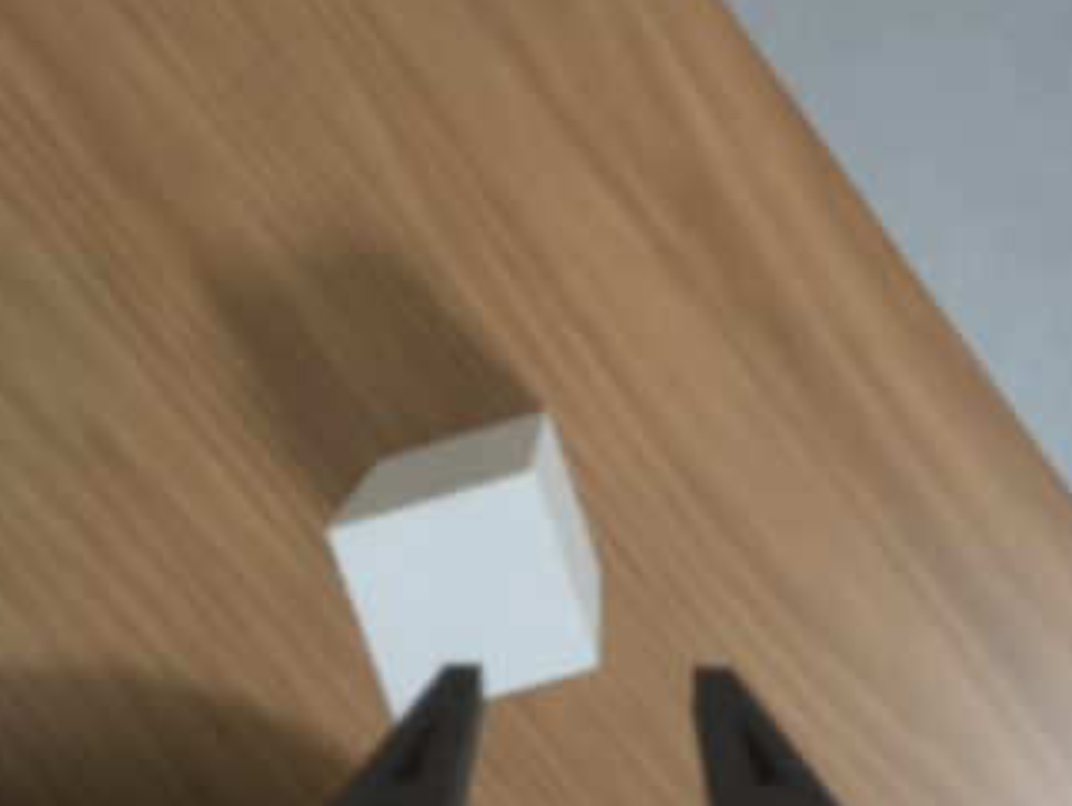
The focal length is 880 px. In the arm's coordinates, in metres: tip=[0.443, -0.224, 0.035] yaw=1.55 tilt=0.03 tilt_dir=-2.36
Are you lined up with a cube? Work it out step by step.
Cube: pixel (471, 561)
Spot straight below the gripper: (599, 406)
Error right in the image ≈ -0.024 m
Error up in the image ≈ -0.018 m
Image right, in the arm's axes = (cos(yaw), sin(yaw)) = (cos(1.55), sin(1.55)) = (0.021, 1.000)
Image up, in the arm's axes = (-sin(yaw), cos(yaw)) = (-1.000, 0.021)
Move = error right × image right + error up × image up = -0.024 × (0.021, 1.000) + (-0.018) × (-1.000, 0.021) = (0.017, -0.024) m
Target = tip + move = (0.443, -0.224) + (0.017, -0.024) = (0.460, -0.248) m
Length of the move = √(0.017² + (-0.024)²) = 0.029 m
Lined up (within 0.02 m)? 0.029 ≥ 0.02, so no
